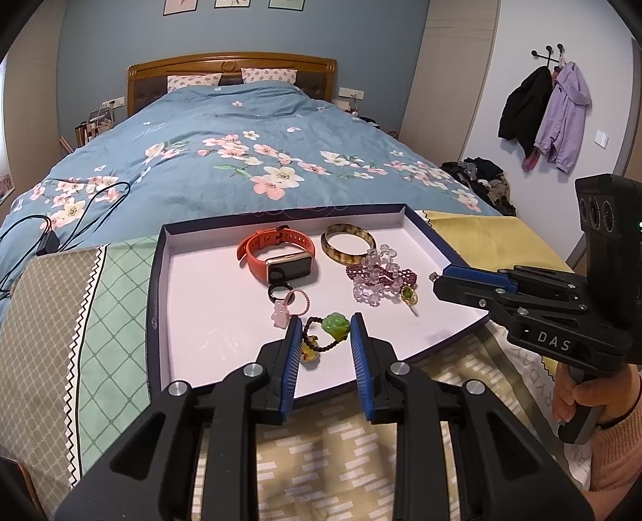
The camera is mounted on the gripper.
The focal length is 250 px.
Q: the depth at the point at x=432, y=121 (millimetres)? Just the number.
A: 1890
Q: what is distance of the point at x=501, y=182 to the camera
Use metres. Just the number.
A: 1.311
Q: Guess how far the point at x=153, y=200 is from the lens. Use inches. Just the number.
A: 14.9
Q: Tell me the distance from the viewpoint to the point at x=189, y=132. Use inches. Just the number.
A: 25.6
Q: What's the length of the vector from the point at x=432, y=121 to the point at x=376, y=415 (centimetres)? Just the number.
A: 246.3
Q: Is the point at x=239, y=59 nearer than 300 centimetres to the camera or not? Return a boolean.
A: true
